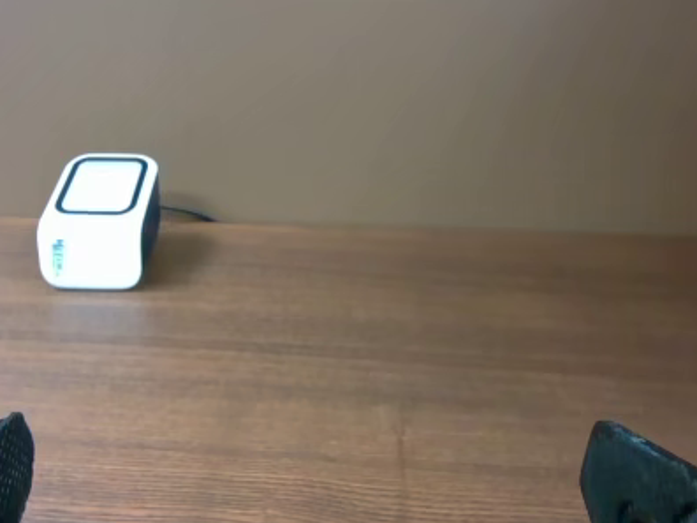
In the depth comparison of the scanner @ <99, 224> and point <398, 145>, the closer one is the scanner @ <99, 224>.
Weighing point <393, 106> against point <143, 286> for camera distance, the nearer is point <143, 286>.
distance from the scanner @ <99, 224> to point <567, 136> is roughly 47.9 cm
Point <131, 467> and point <393, 106> are 42.5 cm apart.
distance from point <143, 286> to point <630, 22> is roughly 53.4 cm
Relative to the camera, point <630, 22> sits at a depth of 57.0 cm.
